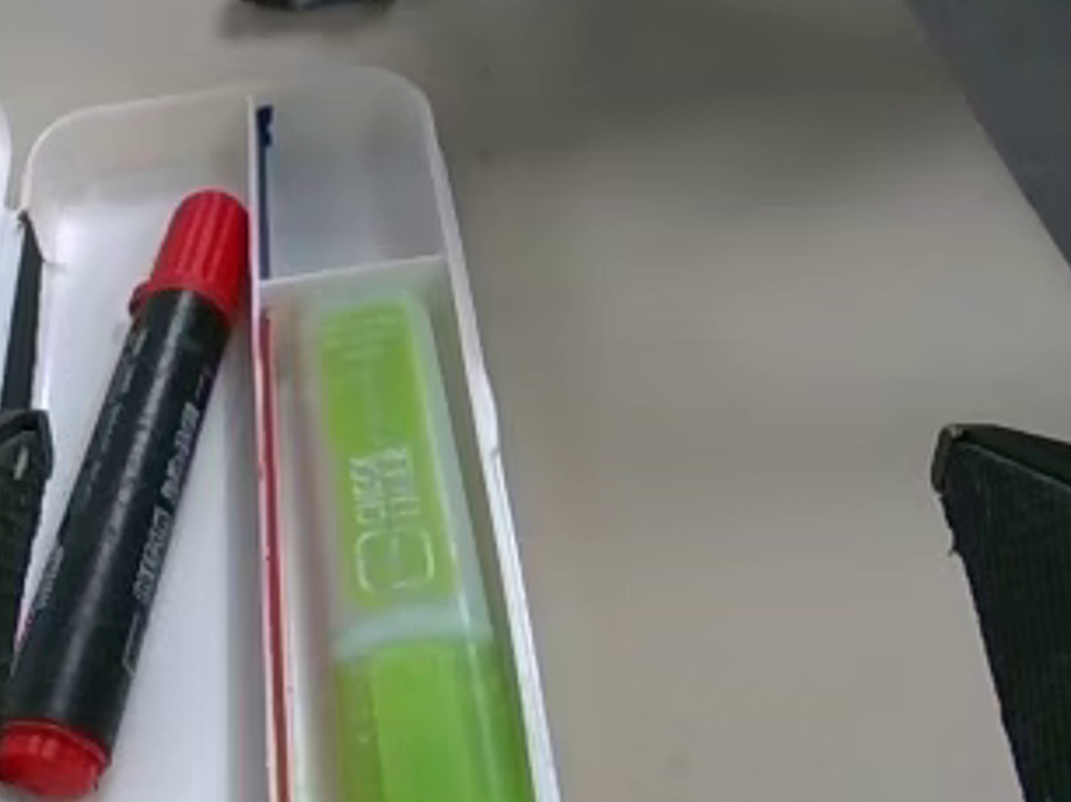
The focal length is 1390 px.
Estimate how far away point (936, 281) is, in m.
0.25
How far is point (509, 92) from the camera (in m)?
0.30
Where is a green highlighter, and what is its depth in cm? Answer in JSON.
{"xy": [432, 768], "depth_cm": 18.2}
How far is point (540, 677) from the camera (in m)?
0.21
